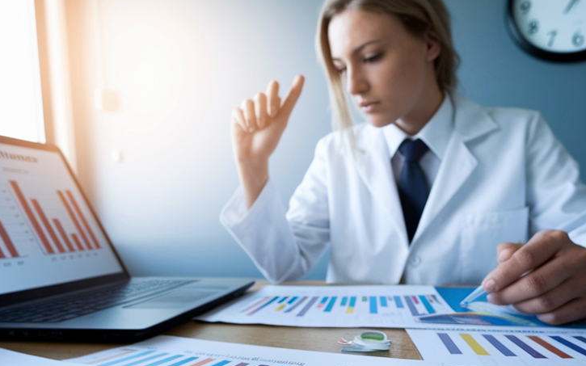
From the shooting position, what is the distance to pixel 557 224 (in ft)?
2.81

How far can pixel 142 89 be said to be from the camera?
6.44 ft

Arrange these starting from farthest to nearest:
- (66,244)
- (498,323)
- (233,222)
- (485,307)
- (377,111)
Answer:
(377,111)
(233,222)
(66,244)
(485,307)
(498,323)

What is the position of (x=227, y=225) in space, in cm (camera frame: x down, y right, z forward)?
(9, -13, 82)

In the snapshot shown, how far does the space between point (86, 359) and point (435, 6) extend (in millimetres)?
1148

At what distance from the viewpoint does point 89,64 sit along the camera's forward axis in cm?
208

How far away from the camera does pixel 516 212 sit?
90cm

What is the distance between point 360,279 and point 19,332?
0.76m

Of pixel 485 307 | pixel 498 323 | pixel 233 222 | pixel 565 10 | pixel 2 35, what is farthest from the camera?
pixel 2 35

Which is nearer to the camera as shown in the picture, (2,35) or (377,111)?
(377,111)

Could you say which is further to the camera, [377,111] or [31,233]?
[377,111]

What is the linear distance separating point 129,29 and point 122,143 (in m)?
0.53

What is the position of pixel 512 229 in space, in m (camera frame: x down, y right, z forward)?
(0.11, 0.50, 0.89)

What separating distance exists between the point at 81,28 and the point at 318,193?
65.3 inches

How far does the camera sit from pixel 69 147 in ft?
6.58

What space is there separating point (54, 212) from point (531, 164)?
100cm

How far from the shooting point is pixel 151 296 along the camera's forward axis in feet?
1.68

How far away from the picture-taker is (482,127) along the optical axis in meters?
1.01

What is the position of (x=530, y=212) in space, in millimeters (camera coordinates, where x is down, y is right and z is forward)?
(78, 573, 953)

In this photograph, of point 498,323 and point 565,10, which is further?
point 565,10

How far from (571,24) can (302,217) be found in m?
1.00

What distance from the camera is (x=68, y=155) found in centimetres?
200

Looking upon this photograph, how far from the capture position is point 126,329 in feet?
1.14
